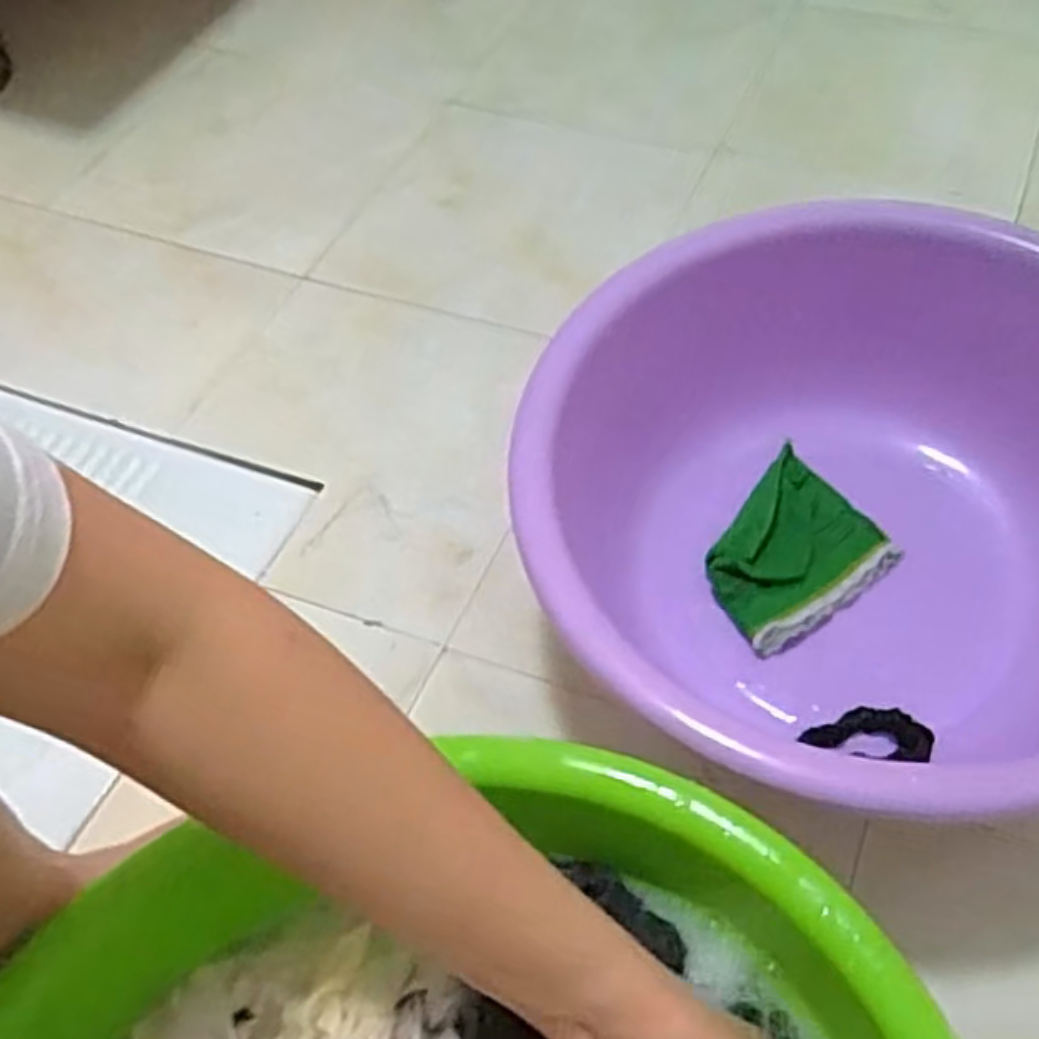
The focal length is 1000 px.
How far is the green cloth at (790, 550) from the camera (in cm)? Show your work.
Edge pixels: (726, 616), (845, 497)
Physical size ≈ 12.0 cm
Apparent size = √((845 − 726)² + (616 − 497)²) = 168 px
Depth = focal length × physical size / apparent size = 1000 × 12.0 / 168 = 71.4 cm
